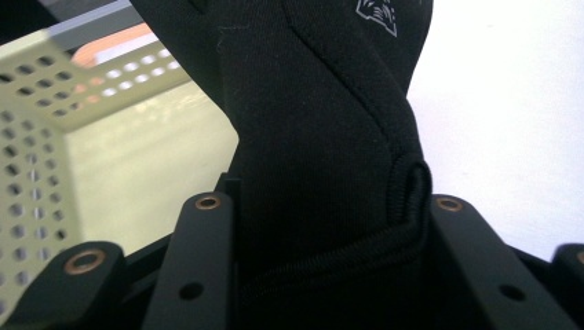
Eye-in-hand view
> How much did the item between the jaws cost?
The photo doesn't show what it cost, so I can't tell.
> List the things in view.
Black glove-like fabric item, pale yellow basket, gripper jaws, white surface
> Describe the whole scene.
A black, stitched fabric item with a pale printed logo, which looks like a glove, is between the dark jaws of a gripper. To the left is a pale yellow basket with round holes in its sides, and to the right is a plain white surface.
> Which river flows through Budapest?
The Danube
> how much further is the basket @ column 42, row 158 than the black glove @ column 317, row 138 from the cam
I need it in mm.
Approx. 155 millimetres.
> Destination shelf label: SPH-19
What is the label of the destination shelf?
The destination shelf is labeled SPH-19.
